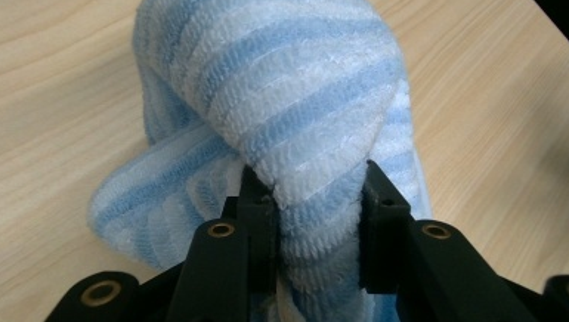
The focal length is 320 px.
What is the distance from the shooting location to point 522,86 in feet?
0.881

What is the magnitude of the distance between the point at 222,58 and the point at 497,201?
0.228 metres

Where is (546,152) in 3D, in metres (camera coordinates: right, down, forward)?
(0.208, -0.006, 0.256)

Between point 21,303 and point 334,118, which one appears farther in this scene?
point 21,303

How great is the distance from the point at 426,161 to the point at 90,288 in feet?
0.680

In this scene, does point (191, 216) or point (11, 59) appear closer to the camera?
point (191, 216)

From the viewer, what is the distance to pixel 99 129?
0.519 ft

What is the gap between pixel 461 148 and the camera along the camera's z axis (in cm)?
23.0

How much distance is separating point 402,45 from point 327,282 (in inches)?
8.31

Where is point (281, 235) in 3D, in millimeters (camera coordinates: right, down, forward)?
(-1, 19, 83)

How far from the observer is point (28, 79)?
0.154m

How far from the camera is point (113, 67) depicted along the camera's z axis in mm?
168

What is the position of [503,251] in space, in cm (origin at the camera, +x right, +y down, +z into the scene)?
(14.7, 6.1, 21.6)

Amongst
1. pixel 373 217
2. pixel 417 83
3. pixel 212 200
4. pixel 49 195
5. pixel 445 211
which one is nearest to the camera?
pixel 373 217

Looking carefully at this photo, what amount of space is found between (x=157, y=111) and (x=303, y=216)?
8.0 cm

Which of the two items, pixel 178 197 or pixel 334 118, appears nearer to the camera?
pixel 334 118

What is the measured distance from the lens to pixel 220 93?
0.081 meters

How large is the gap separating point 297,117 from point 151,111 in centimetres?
7.9

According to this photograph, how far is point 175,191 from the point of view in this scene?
0.406 ft

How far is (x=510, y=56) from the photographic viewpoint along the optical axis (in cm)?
27.5

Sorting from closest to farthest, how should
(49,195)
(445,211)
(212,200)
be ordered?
(212,200), (49,195), (445,211)

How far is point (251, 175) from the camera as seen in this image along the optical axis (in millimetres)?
90

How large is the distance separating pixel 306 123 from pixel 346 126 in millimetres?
11
